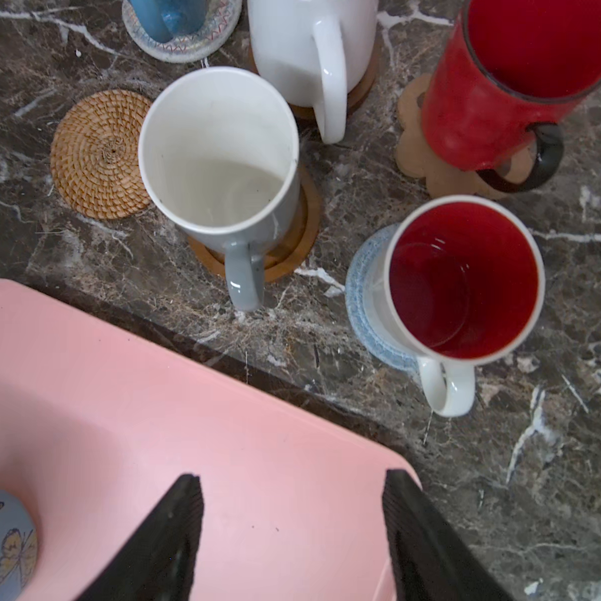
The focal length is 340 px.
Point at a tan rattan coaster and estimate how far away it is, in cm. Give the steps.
Location: (94, 166)
Edges: (99, 218), (101, 92)
Span in pixels = sqrt((101 - 99)^2 + (218 - 92)^2) = 126 px
Real span: about 10.5 cm
Distance from the camera = focal length * real span / span in pixels = 340 * 10.5 / 126 = 28.3 cm
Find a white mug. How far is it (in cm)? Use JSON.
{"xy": [218, 151], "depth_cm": 22.3}
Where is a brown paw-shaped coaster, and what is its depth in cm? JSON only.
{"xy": [418, 164], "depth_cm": 27.0}
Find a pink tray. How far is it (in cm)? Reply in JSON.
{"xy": [61, 411], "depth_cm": 26.4}
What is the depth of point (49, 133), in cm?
29.4
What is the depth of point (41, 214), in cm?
28.6
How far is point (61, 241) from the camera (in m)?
0.28
